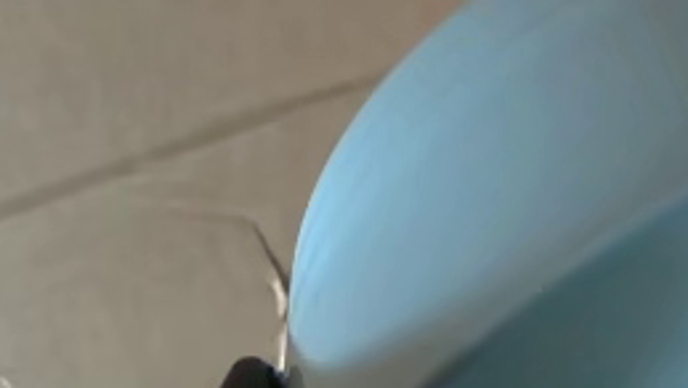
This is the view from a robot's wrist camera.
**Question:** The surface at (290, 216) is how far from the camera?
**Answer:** Approximately 377 millimeters.

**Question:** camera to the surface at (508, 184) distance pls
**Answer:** Approximately 74 millimeters.

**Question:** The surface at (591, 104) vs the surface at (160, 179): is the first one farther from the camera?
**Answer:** No.

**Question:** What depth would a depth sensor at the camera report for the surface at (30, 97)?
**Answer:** Approximately 285 millimeters.

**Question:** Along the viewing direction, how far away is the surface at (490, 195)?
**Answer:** Approximately 75 millimeters.

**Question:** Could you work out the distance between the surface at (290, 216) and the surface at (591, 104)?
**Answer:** Approximately 307 millimeters.

